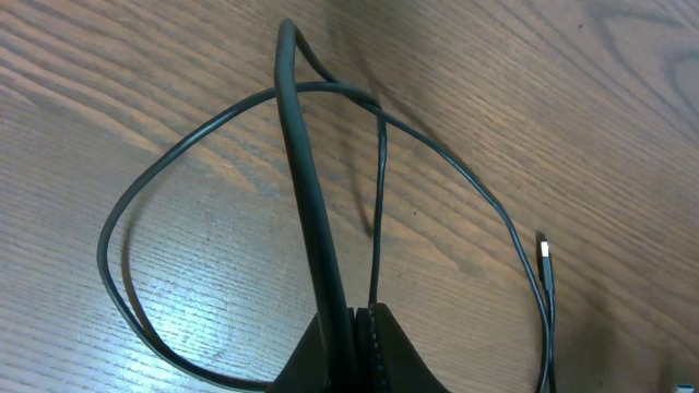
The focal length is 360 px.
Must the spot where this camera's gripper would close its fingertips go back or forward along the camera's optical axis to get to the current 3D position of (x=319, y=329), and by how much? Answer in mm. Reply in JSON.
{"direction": "back", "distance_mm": 20}

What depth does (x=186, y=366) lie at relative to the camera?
0.224m

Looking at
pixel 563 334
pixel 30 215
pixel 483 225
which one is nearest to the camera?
pixel 30 215

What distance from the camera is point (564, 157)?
294 millimetres

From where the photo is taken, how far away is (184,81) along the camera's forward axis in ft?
0.728

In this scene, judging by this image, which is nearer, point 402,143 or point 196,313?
point 196,313

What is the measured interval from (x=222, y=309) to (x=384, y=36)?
0.218m

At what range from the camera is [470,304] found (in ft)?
0.902

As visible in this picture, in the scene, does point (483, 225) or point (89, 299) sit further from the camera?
point (483, 225)

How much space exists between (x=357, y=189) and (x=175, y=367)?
0.164 m

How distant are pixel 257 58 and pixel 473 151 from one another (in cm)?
17.0

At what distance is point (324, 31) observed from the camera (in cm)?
24.3

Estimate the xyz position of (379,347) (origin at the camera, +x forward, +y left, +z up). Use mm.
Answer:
(70, -5, -30)

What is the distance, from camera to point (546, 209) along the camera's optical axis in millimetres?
291

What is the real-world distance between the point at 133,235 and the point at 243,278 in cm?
7.1

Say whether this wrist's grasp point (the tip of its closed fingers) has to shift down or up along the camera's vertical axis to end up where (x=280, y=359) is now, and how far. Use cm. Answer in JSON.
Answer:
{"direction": "down", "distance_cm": 7.6}

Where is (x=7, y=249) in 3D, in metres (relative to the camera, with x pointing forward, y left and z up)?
(0.201, 0.197, -0.030)

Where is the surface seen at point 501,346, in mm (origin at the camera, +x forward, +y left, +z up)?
(283, -120, -120)

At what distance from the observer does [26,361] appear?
0.203 meters

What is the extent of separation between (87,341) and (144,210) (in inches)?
3.32

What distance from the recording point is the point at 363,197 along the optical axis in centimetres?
25.2

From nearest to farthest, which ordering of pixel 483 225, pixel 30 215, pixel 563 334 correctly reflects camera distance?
pixel 30 215 → pixel 483 225 → pixel 563 334

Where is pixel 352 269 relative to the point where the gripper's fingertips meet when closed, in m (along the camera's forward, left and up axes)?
(0.156, -0.001, -0.017)

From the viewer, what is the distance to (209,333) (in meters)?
0.228

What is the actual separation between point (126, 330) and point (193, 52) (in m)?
0.177

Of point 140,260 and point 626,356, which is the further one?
point 626,356

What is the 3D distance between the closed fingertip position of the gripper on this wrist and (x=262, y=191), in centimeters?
15.6
